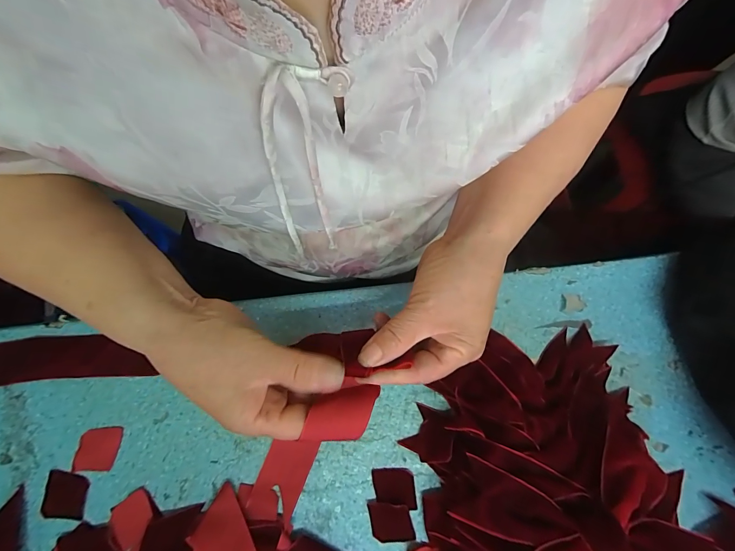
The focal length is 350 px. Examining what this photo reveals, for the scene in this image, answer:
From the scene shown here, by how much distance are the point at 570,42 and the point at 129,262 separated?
286 mm

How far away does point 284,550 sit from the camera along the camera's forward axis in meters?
0.27

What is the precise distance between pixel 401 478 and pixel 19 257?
0.32 m

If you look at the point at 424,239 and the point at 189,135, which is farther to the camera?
the point at 424,239

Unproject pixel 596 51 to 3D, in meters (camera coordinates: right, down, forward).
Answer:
(0.111, -0.109, 0.168)

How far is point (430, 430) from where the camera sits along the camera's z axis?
11.78 inches

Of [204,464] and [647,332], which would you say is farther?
[647,332]

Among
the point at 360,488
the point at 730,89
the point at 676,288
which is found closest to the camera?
the point at 360,488

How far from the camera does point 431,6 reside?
141 mm

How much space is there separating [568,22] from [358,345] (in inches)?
8.50

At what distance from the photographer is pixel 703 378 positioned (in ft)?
0.95

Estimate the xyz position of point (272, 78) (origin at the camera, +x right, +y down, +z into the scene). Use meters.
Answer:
(-0.042, -0.088, 0.153)

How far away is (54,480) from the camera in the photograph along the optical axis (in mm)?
285

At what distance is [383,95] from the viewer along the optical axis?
0.17 meters

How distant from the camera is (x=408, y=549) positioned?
0.29 meters

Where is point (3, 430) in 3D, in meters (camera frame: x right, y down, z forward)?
(-0.309, 0.132, 0.293)

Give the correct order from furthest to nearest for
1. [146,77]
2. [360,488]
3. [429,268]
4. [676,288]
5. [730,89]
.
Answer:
[730,89], [676,288], [360,488], [429,268], [146,77]

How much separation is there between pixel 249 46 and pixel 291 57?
0.02m

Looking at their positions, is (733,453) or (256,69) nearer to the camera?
(256,69)

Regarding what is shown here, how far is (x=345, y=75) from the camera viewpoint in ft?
0.53

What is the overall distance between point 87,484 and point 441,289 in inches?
13.09

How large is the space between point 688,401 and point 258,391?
1.249 ft

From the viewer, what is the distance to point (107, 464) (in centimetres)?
29.2
